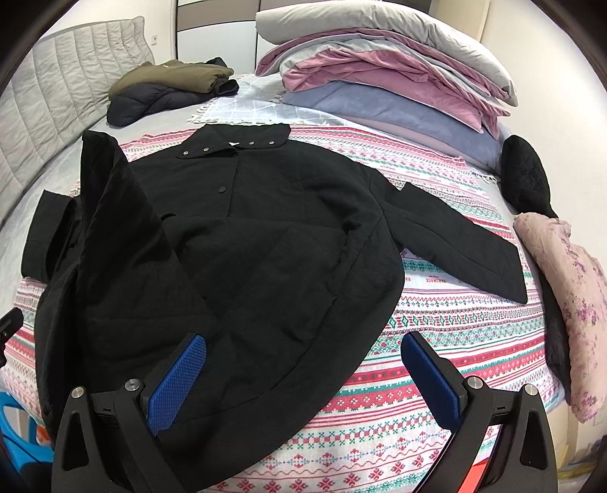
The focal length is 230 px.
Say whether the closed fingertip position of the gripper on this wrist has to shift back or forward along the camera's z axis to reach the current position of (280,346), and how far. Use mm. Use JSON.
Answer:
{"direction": "forward", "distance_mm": 71}

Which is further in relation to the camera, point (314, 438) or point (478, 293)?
point (478, 293)

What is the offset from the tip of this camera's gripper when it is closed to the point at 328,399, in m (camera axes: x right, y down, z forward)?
(0.021, 0.081, 0.044)

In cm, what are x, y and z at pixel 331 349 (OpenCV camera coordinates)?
(2.6, 8.0, 20.1)

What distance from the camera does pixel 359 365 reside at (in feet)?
0.635

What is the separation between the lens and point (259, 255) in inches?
10.35

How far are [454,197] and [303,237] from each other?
367mm

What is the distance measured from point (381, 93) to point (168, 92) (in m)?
0.734

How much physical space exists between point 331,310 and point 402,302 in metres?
0.096

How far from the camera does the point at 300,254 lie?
10.59 inches

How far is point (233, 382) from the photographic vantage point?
0.567 feet

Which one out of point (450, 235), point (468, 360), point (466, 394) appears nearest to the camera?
point (466, 394)

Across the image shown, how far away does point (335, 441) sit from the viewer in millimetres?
164

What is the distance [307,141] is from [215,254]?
32.5cm

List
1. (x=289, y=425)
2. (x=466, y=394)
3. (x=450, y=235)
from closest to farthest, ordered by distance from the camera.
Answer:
1. (x=466, y=394)
2. (x=289, y=425)
3. (x=450, y=235)

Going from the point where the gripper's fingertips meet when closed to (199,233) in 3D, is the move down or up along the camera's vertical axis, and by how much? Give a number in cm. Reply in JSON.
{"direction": "up", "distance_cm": 7.1}

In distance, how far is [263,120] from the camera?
1.642 ft

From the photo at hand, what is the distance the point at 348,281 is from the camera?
248 mm

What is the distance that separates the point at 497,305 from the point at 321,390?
0.303 meters

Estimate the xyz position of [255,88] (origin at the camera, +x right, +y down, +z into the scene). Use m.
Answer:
(-0.176, -0.642, 0.682)

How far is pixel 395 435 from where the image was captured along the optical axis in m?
0.167

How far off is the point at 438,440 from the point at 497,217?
50.2 centimetres

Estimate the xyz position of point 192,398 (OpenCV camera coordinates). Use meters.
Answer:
(-0.092, 0.115, 0.154)

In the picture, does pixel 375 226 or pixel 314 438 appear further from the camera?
pixel 375 226

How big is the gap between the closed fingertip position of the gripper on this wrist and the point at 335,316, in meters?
0.100

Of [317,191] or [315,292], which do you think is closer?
[315,292]

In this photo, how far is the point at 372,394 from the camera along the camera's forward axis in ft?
0.635
